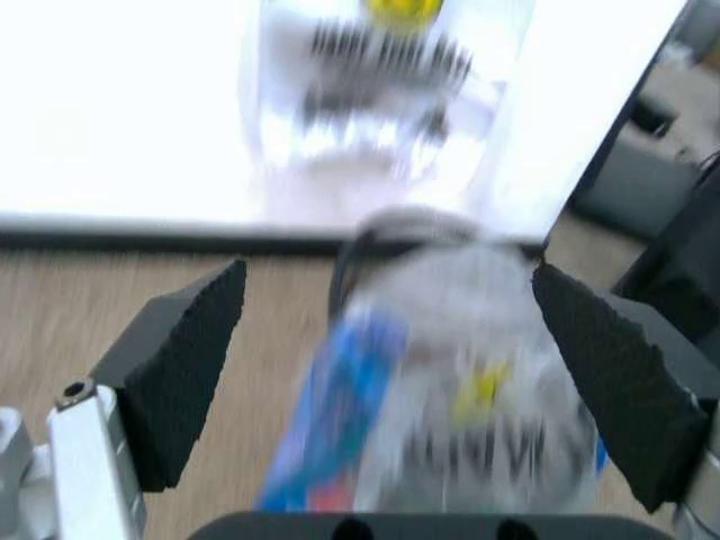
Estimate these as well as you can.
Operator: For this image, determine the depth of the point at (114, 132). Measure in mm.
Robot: Looks like 477 mm.
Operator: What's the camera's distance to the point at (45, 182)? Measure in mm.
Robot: Approximately 493 mm.
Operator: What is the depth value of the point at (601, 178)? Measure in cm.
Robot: 106.0 cm or so.
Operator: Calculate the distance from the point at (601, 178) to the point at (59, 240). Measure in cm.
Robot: Around 127.4 cm, point to point.
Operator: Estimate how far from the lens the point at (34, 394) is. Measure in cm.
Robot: The depth is 43.0 cm.
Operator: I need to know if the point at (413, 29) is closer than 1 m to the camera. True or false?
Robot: True
